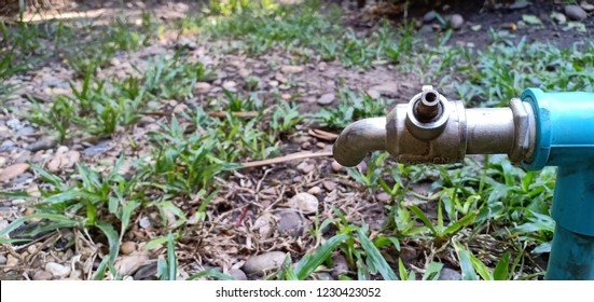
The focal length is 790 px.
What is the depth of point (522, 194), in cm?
52.3
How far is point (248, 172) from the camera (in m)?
0.61
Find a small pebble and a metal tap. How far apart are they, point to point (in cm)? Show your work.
Small pebble: at (263, 262), depth ~ 48.8 cm
Metal tap: at (439, 131), depth ~ 33.9 cm
Offset in the image plane ~ 11.2 cm
Depth offset = 48.8 - 33.9 = 14.9 cm
Straight-line distance = sqrt(offset in the image plane**2 + depth offset**2) = sqrt(11.2**2 + 14.9**2) = 18.6 cm
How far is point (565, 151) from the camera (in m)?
0.34
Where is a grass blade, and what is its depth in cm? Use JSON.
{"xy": [318, 256], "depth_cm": 47.0}
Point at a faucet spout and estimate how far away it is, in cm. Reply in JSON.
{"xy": [360, 140], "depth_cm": 36.1}
